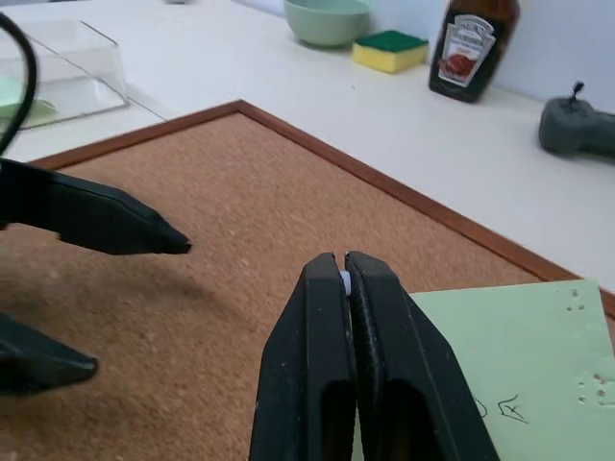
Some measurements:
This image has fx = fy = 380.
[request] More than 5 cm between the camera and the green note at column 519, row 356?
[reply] Yes.
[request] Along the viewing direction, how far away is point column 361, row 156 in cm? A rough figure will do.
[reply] About 34 cm.
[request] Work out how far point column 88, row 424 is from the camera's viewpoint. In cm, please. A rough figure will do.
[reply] About 14 cm.
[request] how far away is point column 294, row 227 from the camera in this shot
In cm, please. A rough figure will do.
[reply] About 23 cm.
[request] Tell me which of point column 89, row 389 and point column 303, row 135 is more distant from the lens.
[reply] Point column 303, row 135.
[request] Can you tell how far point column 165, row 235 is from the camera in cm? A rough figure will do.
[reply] About 16 cm.
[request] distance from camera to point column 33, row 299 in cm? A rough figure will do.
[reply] About 18 cm.
